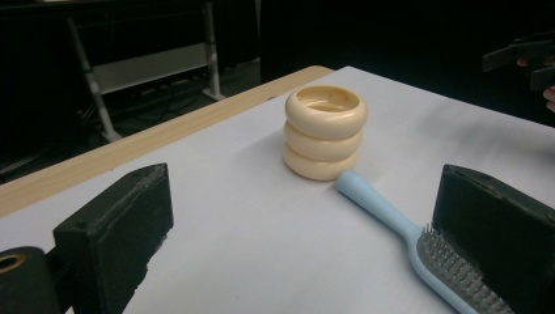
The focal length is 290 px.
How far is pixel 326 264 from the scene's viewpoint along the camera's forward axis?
0.923 ft

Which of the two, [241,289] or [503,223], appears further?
[241,289]

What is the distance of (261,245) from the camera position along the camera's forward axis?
0.296m

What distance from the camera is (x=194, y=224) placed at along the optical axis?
0.314m

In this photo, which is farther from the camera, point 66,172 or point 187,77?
point 187,77

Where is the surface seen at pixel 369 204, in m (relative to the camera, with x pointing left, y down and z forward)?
(-0.105, 0.054, 0.324)

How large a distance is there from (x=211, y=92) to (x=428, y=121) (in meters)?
1.788

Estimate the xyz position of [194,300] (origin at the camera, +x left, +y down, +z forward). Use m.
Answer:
(0.073, 0.126, 0.248)

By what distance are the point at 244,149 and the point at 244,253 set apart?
17.7cm

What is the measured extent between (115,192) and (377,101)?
22.65 inches

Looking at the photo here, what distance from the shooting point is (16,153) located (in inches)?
54.95

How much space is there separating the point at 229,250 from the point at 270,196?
0.286 ft

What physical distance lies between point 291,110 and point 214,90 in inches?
71.69

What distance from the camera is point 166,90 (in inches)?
84.13

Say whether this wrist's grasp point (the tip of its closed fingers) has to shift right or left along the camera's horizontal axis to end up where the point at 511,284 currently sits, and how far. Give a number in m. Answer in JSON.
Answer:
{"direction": "right", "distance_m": 0.048}

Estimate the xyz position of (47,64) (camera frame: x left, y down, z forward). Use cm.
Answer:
(90.5, -36.4, 111.0)

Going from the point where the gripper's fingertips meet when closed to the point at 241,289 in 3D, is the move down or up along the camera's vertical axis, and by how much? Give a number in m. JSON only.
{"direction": "down", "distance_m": 0.113}

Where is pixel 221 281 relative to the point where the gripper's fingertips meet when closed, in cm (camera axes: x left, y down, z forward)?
(6.1, 10.8, 14.9)

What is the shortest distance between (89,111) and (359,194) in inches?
72.69

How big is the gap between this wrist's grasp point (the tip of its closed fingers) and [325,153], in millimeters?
236

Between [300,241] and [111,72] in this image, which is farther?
[111,72]

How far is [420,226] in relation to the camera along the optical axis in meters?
0.302

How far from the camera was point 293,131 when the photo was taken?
1.158 feet

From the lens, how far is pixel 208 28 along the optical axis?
1799 mm

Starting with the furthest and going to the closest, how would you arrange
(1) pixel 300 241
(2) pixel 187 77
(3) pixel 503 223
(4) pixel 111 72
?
(2) pixel 187 77
(4) pixel 111 72
(1) pixel 300 241
(3) pixel 503 223

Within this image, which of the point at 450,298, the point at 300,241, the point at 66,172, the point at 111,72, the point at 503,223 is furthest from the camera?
the point at 111,72

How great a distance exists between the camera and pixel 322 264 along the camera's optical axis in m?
0.281
